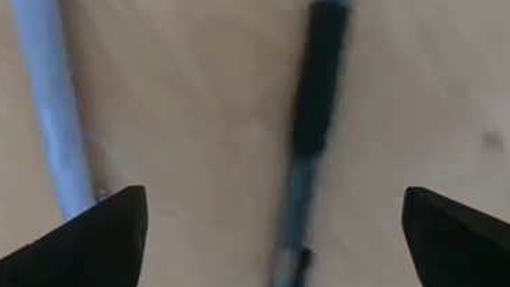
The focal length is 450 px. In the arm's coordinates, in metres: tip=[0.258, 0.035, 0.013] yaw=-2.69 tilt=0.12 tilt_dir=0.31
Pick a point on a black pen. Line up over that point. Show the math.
Black pen: pixel (303, 175)
Going straight down, the gripper lands at: (274, 167)
Offset right in the picture: about 0.008 m
Offset up in the picture: about -0.002 m
Picture right, in the arm's axes = (cos(yaw), sin(yaw)) = (cos(-2.69), sin(-2.69)) = (-0.900, -0.436)
Picture up, in the arm's axes = (-sin(yaw), cos(yaw)) = (0.436, -0.900)
Move = offset right * picture right + offset up * picture up = 0.008 * (-0.900, -0.436) + (-0.002) * (0.436, -0.900) = (-0.008, -0.002) m
New position = tip + move = (0.258, 0.035) + (-0.008, -0.002) = (0.250, 0.033) m
Distance to move = sqrt((-0.008)^2 + (-0.002)^2) = 0.008 m
Lined up before moving (within 0.02 m)? 0.008 < 0.02, so yes
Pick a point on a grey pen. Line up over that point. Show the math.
Grey pen: pixel (42, 77)
Going straight down, the gripper lands at: (274, 167)
Offset right in the picture: about -0.062 m
Offset up in the picture: about 0.028 m
Picture right, in the arm's axes = (cos(yaw), sin(yaw)) = (cos(-2.69), sin(-2.69)) = (-0.900, -0.436)
Picture up, in the arm's axes = (-sin(yaw), cos(yaw)) = (0.436, -0.900)
Move = offset right * picture right + offset up * picture up = -0.062 * (-0.900, -0.436) + 0.028 * (0.436, -0.900) = (0.068, 0.002) m
New position = tip + move = (0.258, 0.035) + (0.068, 0.002) = (0.326, 0.037) m
Distance to move = sqrt(0.068^2 + 0.002^2) = 0.068 m
Lined up before moving (within 0.02 m)? 0.068 >= 0.02, so no
